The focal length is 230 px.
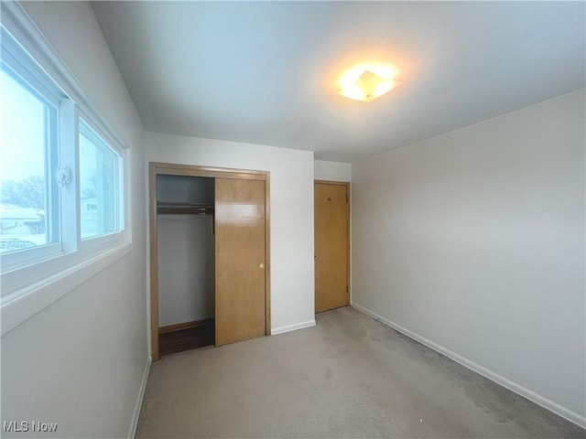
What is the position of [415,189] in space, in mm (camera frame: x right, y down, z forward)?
(1526, -372, 2926)

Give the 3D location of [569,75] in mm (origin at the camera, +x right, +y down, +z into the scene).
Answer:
(1787, -930, 1512)

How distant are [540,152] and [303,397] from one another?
2.77 m

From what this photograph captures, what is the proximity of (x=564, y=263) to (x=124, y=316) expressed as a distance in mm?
3155

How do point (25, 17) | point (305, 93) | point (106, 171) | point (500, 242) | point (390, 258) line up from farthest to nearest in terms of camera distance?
point (390, 258) → point (500, 242) → point (305, 93) → point (106, 171) → point (25, 17)

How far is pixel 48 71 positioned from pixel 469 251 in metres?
3.13

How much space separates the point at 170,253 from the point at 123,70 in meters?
2.33

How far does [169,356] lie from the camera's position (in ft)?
8.36

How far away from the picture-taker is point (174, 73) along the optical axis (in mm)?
1482

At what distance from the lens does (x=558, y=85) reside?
64.2 inches

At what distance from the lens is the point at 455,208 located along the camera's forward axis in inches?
98.0

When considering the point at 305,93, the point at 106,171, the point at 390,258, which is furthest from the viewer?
the point at 390,258

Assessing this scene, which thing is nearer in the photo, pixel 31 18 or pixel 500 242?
pixel 31 18

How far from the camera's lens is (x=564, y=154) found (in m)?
1.76

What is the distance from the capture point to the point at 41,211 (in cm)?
78

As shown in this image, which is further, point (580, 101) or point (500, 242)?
point (500, 242)

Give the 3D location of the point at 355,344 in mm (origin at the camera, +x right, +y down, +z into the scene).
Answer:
(740, 1474, 2764)

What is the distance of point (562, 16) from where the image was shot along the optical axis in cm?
106

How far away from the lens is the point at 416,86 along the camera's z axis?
1.63m

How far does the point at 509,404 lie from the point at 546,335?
633 millimetres

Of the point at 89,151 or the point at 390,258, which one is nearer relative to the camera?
the point at 89,151

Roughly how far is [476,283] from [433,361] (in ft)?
3.07

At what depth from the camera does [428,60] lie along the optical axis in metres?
1.36
